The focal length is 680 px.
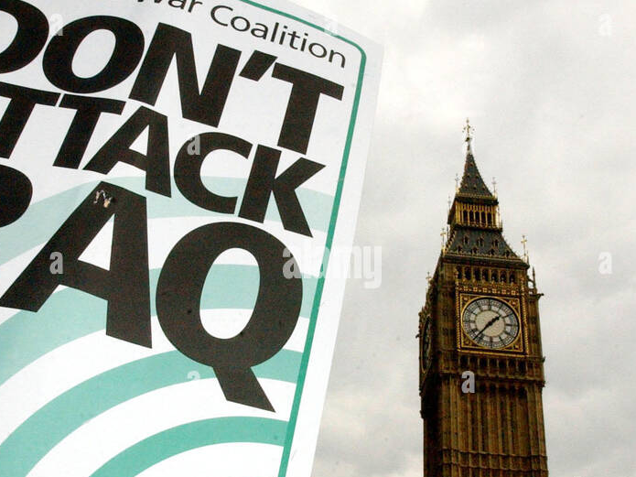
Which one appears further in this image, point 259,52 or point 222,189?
point 259,52

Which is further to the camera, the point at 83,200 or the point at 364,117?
the point at 364,117

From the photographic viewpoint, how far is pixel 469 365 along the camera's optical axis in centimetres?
6350

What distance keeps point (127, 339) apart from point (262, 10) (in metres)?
1.49

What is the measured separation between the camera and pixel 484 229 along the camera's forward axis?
72.0 m

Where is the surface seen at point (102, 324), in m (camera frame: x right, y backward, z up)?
(-0.57, -1.81, -0.23)

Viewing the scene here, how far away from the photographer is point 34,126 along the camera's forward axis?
7.11 ft

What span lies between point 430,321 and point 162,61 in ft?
231

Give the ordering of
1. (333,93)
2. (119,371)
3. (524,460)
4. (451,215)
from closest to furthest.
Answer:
(119,371), (333,93), (524,460), (451,215)

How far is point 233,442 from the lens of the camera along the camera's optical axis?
1714 mm

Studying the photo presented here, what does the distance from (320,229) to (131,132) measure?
665mm

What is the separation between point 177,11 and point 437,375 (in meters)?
63.9

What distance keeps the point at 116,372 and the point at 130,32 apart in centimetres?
131

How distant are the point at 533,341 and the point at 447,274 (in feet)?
34.6

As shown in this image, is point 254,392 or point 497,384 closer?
point 254,392

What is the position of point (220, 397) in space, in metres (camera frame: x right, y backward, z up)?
(-0.26, -1.77, -0.42)

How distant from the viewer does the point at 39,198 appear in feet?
6.59

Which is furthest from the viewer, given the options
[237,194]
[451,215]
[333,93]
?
[451,215]

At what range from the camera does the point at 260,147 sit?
229 cm

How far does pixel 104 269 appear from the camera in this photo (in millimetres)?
1895

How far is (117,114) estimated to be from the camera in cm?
222

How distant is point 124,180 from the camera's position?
2067 millimetres

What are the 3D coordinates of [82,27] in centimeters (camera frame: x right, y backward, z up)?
(-83, -251, 74)
